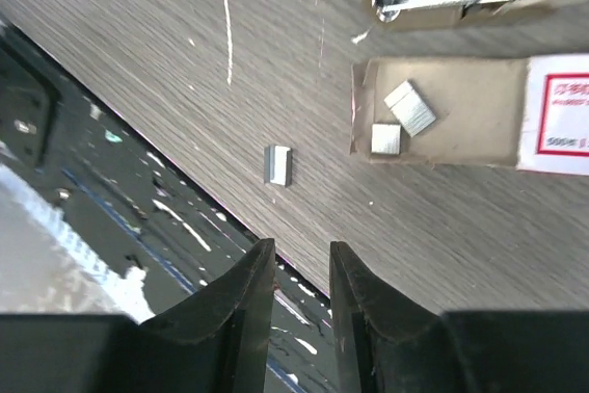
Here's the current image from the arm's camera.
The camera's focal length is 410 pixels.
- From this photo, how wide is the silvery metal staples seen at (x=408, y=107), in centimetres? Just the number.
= 1.2
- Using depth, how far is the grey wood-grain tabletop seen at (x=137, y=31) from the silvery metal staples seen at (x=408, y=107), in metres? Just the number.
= 0.161
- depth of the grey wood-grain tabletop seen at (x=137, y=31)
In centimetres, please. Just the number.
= 22.7
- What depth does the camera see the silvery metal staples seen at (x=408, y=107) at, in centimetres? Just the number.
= 16.2
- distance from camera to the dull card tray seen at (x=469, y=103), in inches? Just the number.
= 6.1
